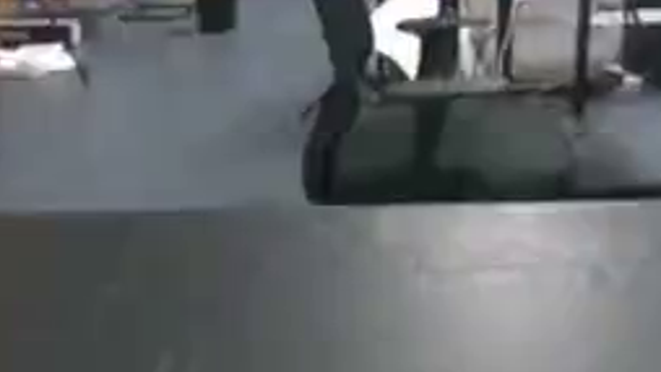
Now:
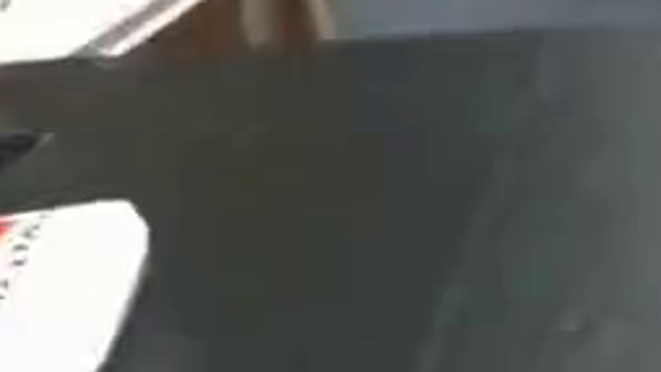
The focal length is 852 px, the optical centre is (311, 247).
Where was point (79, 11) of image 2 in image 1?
out of view
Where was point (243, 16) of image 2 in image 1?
out of view
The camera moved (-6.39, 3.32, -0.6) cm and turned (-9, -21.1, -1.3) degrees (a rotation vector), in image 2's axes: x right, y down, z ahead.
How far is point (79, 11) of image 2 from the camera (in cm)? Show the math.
In image 1: out of view, so can't triangulate
Depth ≈ 104.7 cm
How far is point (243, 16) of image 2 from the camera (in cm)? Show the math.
In image 1: out of view, so can't triangulate
Depth ≈ 135.2 cm
